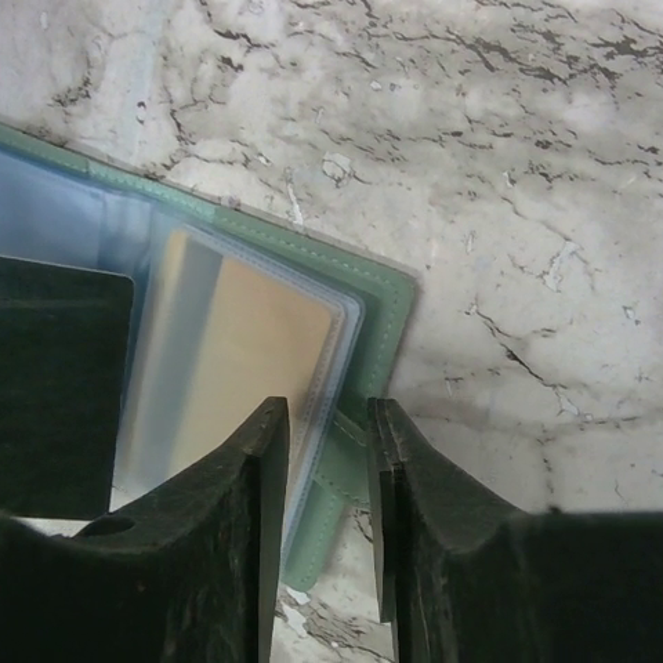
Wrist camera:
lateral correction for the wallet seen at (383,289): Right.
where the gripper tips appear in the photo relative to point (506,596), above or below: Above.
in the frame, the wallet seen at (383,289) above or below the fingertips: Above.
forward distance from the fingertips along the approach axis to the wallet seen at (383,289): 2.5 cm.
